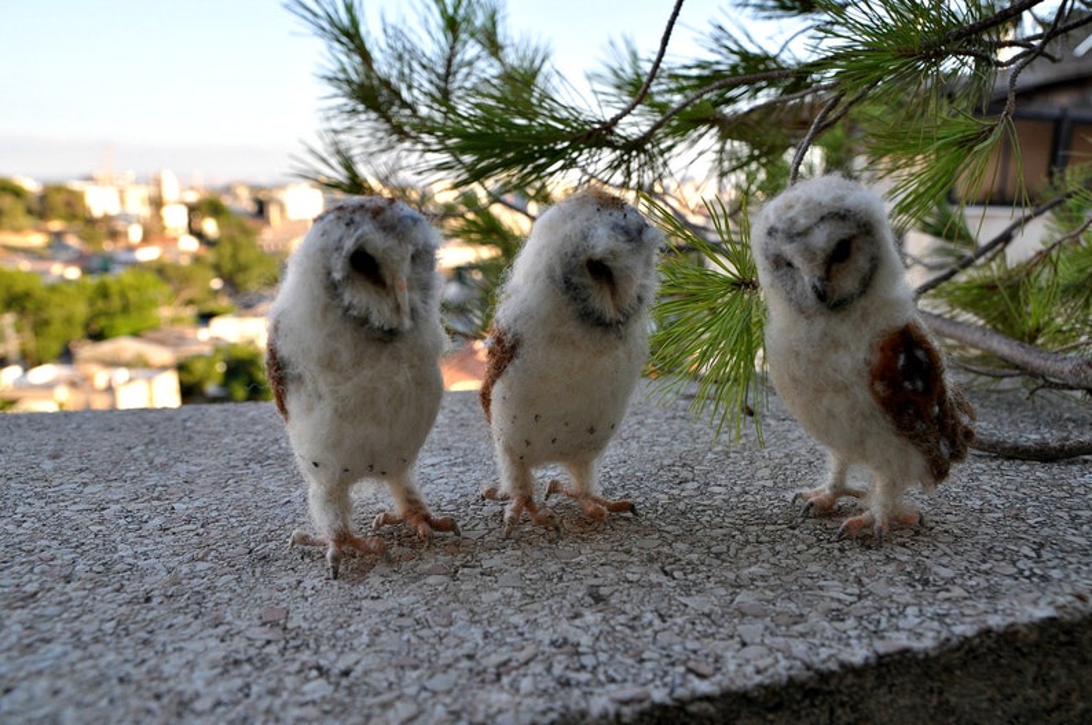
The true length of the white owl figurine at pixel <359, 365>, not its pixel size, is 140 mm.
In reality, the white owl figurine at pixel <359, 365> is 63 mm wide.
